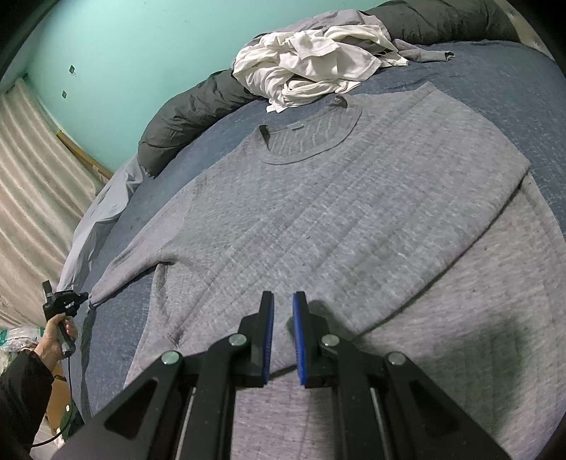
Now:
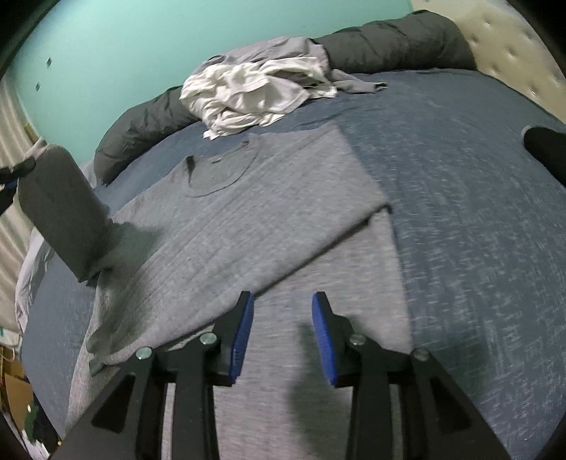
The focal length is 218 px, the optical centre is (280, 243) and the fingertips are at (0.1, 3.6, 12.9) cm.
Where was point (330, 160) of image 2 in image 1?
[457, 118]
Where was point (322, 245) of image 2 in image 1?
[497, 209]
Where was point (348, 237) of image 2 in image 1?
[510, 201]
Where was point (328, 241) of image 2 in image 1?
[501, 204]
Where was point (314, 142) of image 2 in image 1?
[422, 100]
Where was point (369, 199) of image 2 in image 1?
[518, 160]
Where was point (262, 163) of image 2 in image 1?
[372, 121]
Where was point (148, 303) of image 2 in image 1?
[241, 305]
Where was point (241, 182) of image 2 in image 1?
[353, 140]
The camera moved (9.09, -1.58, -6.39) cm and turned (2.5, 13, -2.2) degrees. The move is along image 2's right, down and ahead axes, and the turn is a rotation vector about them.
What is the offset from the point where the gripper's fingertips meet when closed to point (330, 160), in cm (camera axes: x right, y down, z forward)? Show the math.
Same point in image 1: (457, 118)
Lens distortion: too large to triangulate
Estimated depth ~ 25.4 cm
Right of the camera ~ 6.3 cm
Down from the camera ~ -10.3 cm
From the fingertips = (right, down, depth) - fingertips = (6.3, -10.3, 25.4) - (0.1, 3.6, 12.9) = (6.2, -13.9, 12.5) cm
Between the fingers? no
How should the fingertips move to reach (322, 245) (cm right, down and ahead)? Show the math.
Same point in image 1: (497, 209)
Lens distortion: too large to triangulate
Estimated depth ~ 19.2 cm
Right of the camera = (x - centre x) * depth / focal length = (322 - 280) * 19.2 / 218 = 3.7 cm
Down from the camera = (y - centre y) * depth / focal length = (245 - 243) * 19.2 / 218 = 0.2 cm
From the fingertips = (right, down, depth) - fingertips = (3.7, 0.2, 19.2) - (0.1, 3.6, 12.9) = (3.6, -3.4, 6.3) cm
Between the fingers? no
